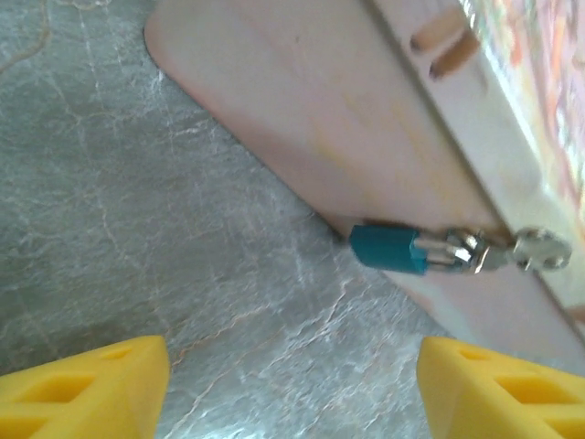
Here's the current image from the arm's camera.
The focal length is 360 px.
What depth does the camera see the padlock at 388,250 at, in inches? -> Roughly 5.2 inches.
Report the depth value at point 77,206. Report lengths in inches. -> Maybe 3.8 inches.
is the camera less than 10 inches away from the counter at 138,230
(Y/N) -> Y
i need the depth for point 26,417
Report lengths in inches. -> That's 2.3 inches.
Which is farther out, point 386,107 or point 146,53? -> Farther: point 146,53
